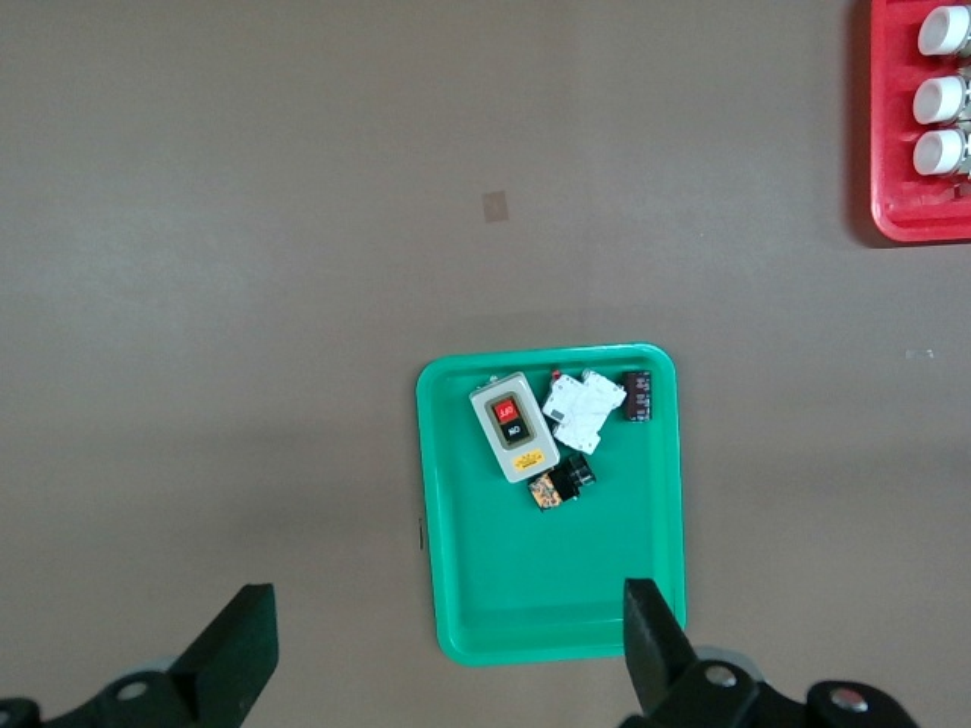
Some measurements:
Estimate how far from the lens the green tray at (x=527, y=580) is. I'd say 64.1 centimeters.
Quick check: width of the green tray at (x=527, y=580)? Something like 26.6 centimeters.
